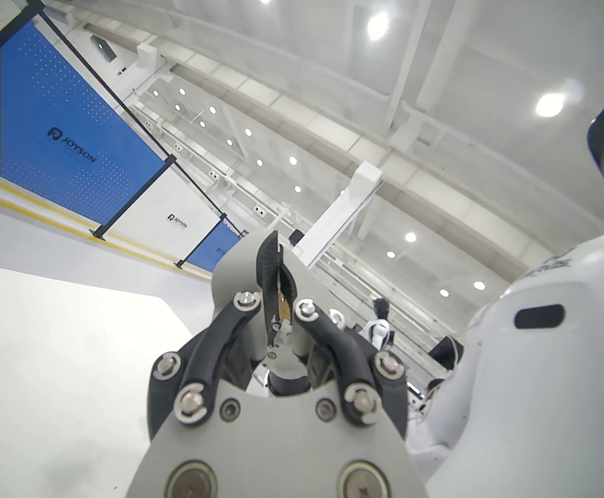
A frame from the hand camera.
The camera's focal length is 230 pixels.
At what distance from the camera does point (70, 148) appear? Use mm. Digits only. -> 1619
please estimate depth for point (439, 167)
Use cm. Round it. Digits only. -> 675
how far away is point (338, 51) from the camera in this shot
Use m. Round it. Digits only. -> 6.32
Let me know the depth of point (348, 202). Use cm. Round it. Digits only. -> 710
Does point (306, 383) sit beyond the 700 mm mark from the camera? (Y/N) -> N.
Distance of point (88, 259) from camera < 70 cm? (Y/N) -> N.
